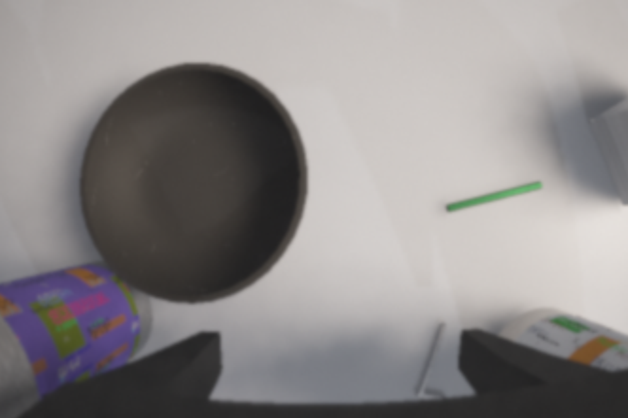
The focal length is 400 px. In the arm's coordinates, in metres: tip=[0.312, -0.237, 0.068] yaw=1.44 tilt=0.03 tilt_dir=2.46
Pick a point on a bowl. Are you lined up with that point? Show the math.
Bowl: pixel (193, 182)
Spot straight below the gripper: (337, 333)
Offset right in the picture ≈ -0.061 m
Offset up in the picture ≈ 0.065 m
Picture right, in the arm's axes = (cos(yaw), sin(yaw)) = (cos(1.44), sin(1.44)) = (0.130, 0.991)
Picture up, in the arm's axes = (-sin(yaw), cos(yaw)) = (-0.991, 0.130)
Move = offset right · picture right + offset up · picture up = -0.061 · (0.130, 0.991) + 0.065 · (-0.991, 0.130) = (-0.072, -0.052) m
New position = tip + move = (0.312, -0.237) + (-0.072, -0.052) = (0.240, -0.289) m
Distance to move = √((-0.072)² + (-0.052)²) = 0.089 m
Lined up (within 0.02 m)? 0.089 ≥ 0.02, so no
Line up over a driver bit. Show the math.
Driver bit: pixel (492, 197)
Spot straight below the gripper: (337, 333)
Offset right in the picture ≈ 0.069 m
Offset up in the picture ≈ 0.059 m
Picture right, in the arm's axes = (cos(yaw), sin(yaw)) = (cos(1.44), sin(1.44)) = (0.130, 0.991)
Picture up, in the arm's axes = (-sin(yaw), cos(yaw)) = (-0.991, 0.130)
Move = offset right · picture right + offset up · picture up = 0.069 · (0.130, 0.991) + 0.059 · (-0.991, 0.130) = (-0.049, 0.076) m
New position = tip + move = (0.312, -0.237) + (-0.049, 0.076) = (0.263, -0.161) m
Distance to move = √((-0.049)² + 0.076²) = 0.090 m
Lined up to begin with (within 0.02 m)? 0.090 ≥ 0.02, so no
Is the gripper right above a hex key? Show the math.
Hex key: pixel (430, 365)
Spot straight below the gripper: (337, 333)
Offset right in the picture ≈ 0.043 m
Offset up in the picture ≈ -0.017 m
Picture right, in the arm's axes = (cos(yaw), sin(yaw)) = (cos(1.44), sin(1.44)) = (0.130, 0.991)
Picture up, in the arm's axes = (-sin(yaw), cos(yaw)) = (-0.991, 0.130)
Move = offset right · picture right + offset up · picture up = 0.043 · (0.130, 0.991) + (-0.017) · (-0.991, 0.130) = (0.022, 0.040) m
New position = tip + move = (0.312, -0.237) + (0.022, 0.040) = (0.334, -0.197) m
Distance to move = √(0.022² + 0.040²) = 0.046 m
Lined up (within 0.02 m)? 0.046 ≥ 0.02, so no
